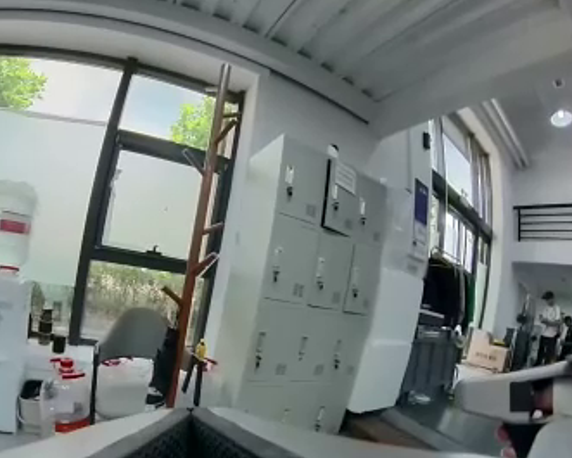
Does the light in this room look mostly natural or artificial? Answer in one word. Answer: Natural
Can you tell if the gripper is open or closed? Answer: No, the gripper's jaws can't be made out clearly enough to tell.
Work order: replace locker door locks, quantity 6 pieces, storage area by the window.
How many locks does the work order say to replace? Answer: 6 pieces
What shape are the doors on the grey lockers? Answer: Rectangular, with straight edges
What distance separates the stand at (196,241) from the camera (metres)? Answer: ~0.71 m
